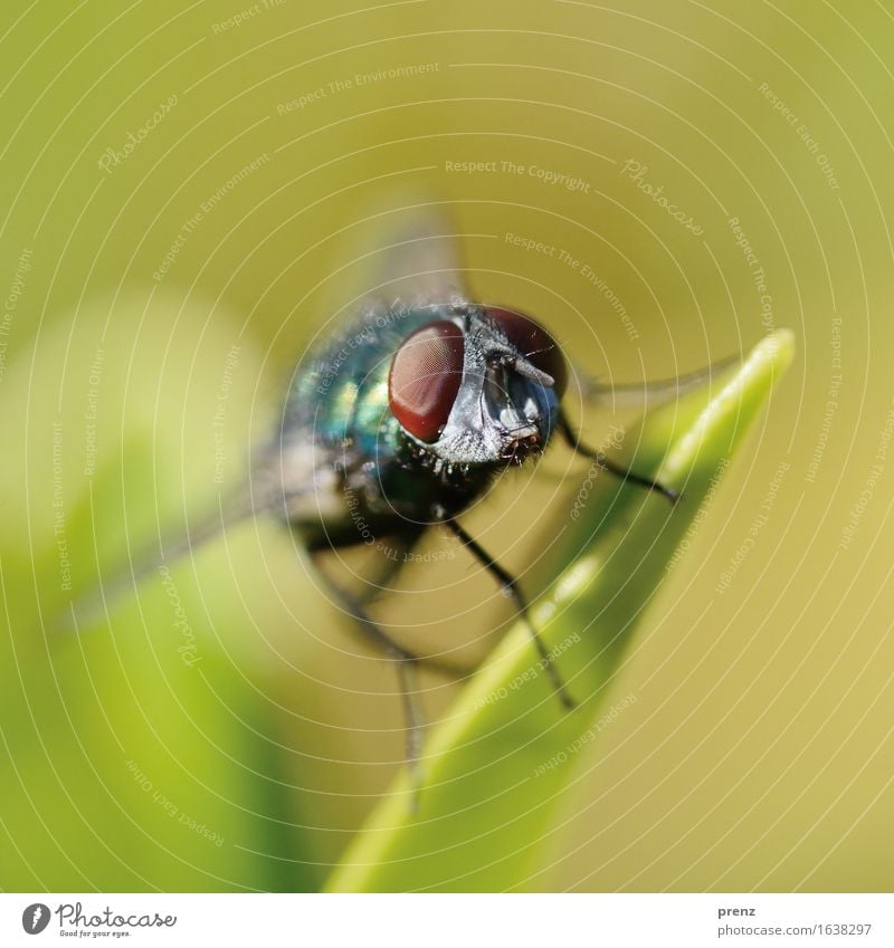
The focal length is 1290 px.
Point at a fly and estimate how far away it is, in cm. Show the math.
Pixel: (411, 442)
Edge pixels: (76, 625), (528, 317)
Size in pixels = √((528 - 76)² + (625 - 317)²) = 547 px
True size ≈ 1.1 cm
Depth = focal length · true size / size in pixels = 1290 · 1.1 / 547 = 2.6 cm
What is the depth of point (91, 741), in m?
0.027
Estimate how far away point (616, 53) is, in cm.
2.7
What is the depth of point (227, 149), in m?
0.027
